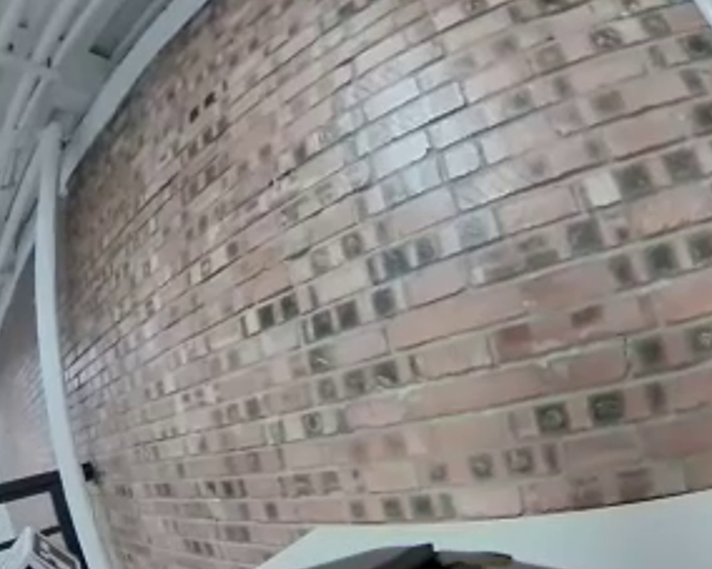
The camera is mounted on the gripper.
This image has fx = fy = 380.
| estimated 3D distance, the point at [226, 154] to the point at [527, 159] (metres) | 0.740 |
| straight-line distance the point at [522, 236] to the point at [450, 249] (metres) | 0.117 |
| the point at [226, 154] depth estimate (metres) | 0.976 |
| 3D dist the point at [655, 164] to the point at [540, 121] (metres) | 0.184 |
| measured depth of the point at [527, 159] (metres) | 0.538 |
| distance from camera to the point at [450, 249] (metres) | 0.594 |
